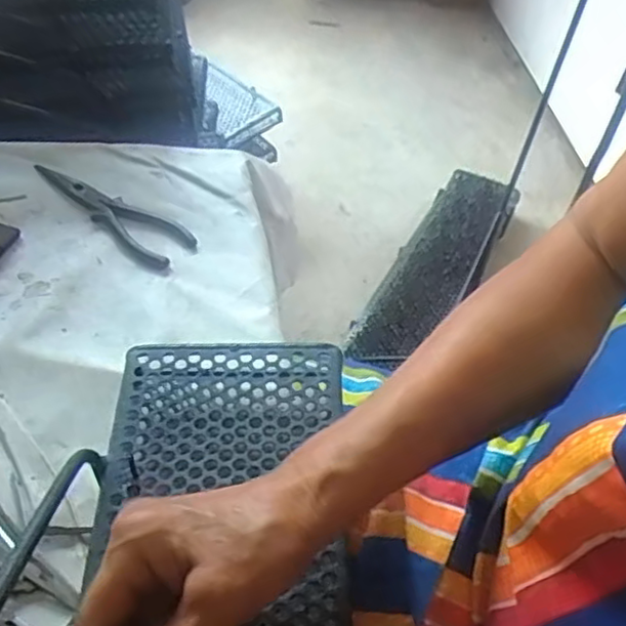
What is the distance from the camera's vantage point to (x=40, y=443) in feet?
1.608

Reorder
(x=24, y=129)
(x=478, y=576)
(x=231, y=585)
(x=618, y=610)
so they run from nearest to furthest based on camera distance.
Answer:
(x=618, y=610) → (x=231, y=585) → (x=478, y=576) → (x=24, y=129)

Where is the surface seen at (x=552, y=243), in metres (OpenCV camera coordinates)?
(0.127, -0.036, 0.372)

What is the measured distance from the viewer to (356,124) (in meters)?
1.786

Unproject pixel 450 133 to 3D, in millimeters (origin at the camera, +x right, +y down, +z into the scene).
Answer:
(351, -457, 1807)

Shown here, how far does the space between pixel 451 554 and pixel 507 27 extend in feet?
6.072

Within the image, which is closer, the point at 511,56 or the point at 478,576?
the point at 478,576

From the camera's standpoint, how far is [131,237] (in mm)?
636

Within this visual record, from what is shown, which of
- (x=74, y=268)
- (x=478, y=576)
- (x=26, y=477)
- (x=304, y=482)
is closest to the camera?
(x=304, y=482)

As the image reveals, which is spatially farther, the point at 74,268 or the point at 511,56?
the point at 511,56

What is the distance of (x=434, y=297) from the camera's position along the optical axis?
50.00 inches

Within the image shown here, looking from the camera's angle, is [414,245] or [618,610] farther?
[414,245]

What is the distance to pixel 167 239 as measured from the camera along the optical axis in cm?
63.7

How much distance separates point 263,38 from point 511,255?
1044mm

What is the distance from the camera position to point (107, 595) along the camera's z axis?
280 millimetres

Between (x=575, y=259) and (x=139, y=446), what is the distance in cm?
27.2

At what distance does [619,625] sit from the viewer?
0.769 feet

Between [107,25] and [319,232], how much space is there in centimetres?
79.1

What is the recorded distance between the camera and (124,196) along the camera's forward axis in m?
0.670

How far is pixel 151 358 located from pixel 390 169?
1.294m

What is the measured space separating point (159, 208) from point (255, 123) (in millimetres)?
800

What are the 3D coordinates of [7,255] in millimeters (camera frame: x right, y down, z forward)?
(-271, -51, 606)

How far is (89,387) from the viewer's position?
1.716 ft
